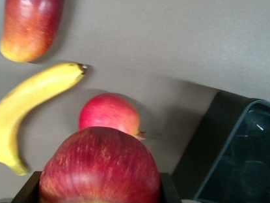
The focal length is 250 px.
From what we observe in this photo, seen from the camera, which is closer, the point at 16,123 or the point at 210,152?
the point at 210,152

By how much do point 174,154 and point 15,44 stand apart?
0.867 feet

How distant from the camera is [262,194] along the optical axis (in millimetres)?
401

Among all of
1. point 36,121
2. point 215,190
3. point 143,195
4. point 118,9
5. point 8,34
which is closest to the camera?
point 143,195

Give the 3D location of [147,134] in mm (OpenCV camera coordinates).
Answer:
(17, 47, 373)

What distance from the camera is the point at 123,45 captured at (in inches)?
13.43

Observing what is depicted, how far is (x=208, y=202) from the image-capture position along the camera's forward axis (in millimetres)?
400

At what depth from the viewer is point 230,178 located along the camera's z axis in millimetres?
392

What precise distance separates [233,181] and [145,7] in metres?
0.286

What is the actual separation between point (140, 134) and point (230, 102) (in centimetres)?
11.5

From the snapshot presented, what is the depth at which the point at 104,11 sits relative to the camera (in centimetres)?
32.9

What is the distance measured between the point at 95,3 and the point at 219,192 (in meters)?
0.330

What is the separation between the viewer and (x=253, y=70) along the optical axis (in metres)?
0.356

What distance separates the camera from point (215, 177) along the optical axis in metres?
0.391

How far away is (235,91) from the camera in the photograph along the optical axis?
0.363 meters

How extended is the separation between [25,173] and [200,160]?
253 millimetres

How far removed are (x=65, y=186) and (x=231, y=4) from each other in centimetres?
31.6

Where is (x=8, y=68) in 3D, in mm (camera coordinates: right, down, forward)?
(-179, -47, 342)

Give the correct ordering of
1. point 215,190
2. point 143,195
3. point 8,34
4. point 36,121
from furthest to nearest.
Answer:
1. point 215,190
2. point 36,121
3. point 8,34
4. point 143,195

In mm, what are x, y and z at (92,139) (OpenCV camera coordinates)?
(-23, 20, 132)

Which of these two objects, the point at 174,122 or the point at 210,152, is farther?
the point at 174,122

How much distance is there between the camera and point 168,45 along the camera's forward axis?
34.3cm

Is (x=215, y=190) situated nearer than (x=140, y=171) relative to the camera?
No
